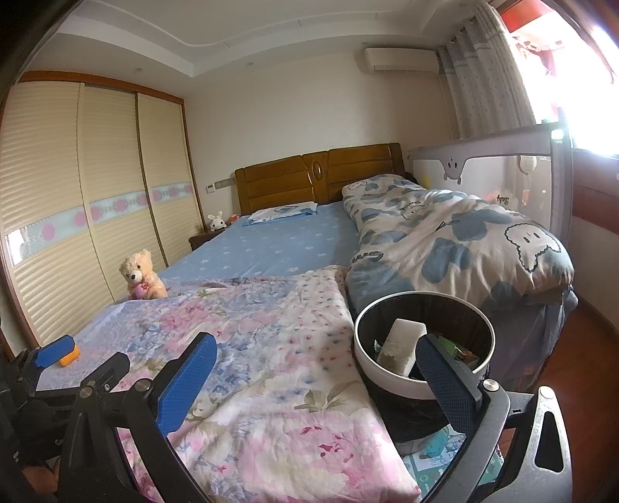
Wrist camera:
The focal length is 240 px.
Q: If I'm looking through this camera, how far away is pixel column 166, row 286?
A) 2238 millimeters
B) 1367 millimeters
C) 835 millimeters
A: C) 835 millimeters
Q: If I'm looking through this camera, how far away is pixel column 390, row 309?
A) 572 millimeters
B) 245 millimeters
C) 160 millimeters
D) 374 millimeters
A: D) 374 millimeters
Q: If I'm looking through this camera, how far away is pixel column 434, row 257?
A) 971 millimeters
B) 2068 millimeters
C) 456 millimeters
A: C) 456 millimeters
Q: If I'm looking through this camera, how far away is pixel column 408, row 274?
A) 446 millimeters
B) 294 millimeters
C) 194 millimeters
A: A) 446 millimeters
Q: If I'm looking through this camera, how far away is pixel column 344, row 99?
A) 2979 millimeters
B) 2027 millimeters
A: B) 2027 millimeters
